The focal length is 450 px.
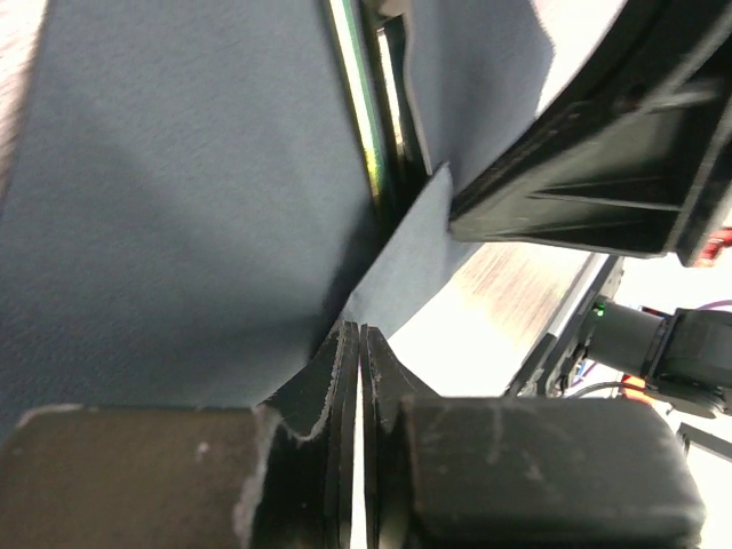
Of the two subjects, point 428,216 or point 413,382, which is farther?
point 428,216

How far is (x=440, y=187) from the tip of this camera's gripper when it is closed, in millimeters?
65

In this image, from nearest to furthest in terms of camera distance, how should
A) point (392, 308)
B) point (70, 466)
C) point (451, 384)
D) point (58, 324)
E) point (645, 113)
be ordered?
point (70, 466) < point (58, 324) < point (645, 113) < point (392, 308) < point (451, 384)

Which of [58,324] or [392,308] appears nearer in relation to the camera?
[58,324]

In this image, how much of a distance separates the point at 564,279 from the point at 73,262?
36.2 cm

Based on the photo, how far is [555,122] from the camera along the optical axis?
15.3 cm

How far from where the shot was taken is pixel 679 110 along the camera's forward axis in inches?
5.13

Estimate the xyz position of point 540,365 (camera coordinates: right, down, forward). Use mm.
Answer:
(153, 78, 394)

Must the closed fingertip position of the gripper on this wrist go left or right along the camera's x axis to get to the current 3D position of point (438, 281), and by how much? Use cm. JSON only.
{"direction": "right", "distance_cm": 3.6}

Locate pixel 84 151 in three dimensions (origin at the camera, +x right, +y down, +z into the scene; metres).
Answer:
(-0.056, -0.025, 0.088)

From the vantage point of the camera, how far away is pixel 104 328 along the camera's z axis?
0.331 ft

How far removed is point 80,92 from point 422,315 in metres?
0.16

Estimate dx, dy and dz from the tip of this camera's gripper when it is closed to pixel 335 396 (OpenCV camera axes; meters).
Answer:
(-0.003, 0.005, -0.061)

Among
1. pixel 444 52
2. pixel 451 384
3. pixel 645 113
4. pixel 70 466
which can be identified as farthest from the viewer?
pixel 451 384

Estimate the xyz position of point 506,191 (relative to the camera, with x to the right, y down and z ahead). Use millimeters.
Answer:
(51, -31, 164)

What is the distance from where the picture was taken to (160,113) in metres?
0.10

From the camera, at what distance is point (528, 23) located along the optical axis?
20.2 cm

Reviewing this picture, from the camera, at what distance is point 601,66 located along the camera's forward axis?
14.3 centimetres

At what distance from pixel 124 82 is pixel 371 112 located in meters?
0.07

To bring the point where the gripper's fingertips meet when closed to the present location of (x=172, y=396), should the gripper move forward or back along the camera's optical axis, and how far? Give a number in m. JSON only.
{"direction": "back", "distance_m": 0.030}

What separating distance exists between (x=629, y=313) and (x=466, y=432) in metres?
0.46

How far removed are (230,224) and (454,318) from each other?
0.487ft

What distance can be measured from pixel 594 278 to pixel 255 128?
42.0cm

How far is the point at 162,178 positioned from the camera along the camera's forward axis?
0.330 feet

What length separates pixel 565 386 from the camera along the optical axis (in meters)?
0.43

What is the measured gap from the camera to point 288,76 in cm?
11.7

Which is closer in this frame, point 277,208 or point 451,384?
point 277,208
